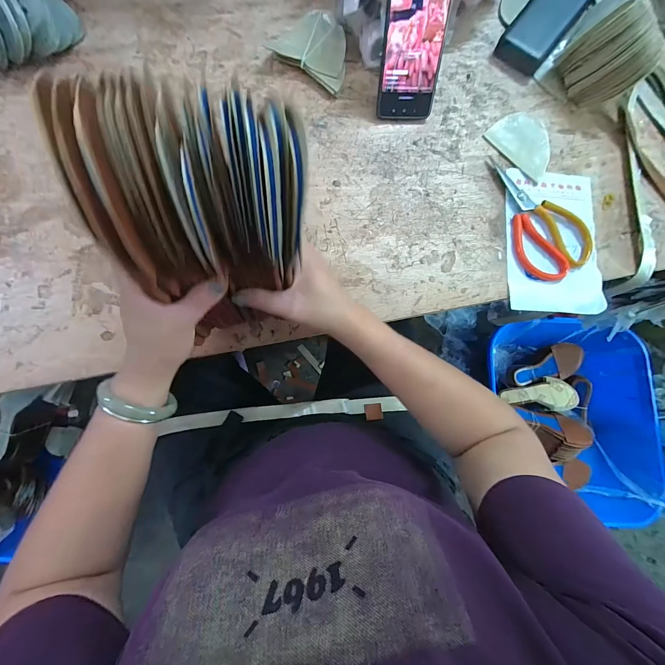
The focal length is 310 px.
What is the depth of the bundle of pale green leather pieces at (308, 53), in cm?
44.2
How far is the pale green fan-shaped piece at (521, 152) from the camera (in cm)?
45.1
